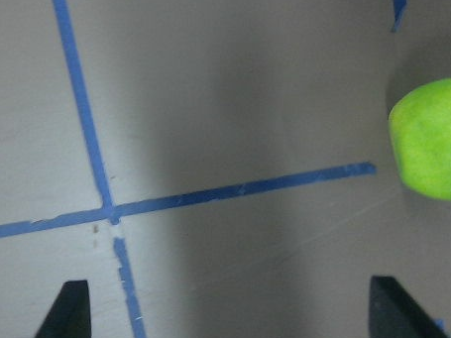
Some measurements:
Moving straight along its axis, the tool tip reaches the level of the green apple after 139 mm.
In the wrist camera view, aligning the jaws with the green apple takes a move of 150 mm to the right and 41 mm up.
